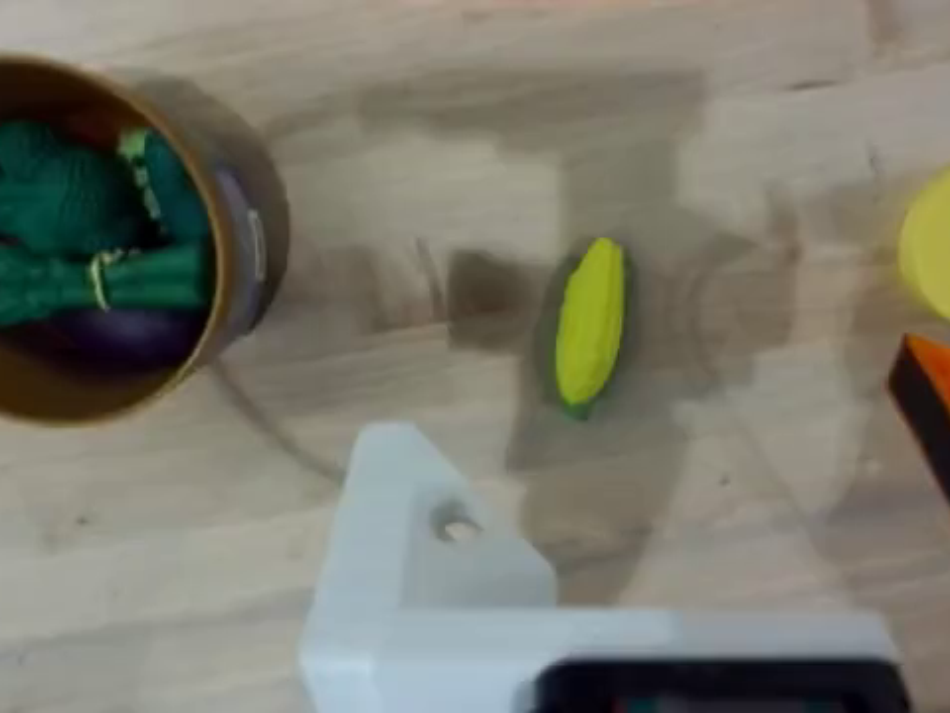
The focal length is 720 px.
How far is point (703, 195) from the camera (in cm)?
39.8
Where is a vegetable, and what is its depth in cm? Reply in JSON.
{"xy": [588, 323], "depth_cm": 37.5}
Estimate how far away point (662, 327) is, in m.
0.41
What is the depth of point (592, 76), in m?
0.39
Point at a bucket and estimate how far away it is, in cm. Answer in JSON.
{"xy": [240, 218], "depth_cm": 32.0}
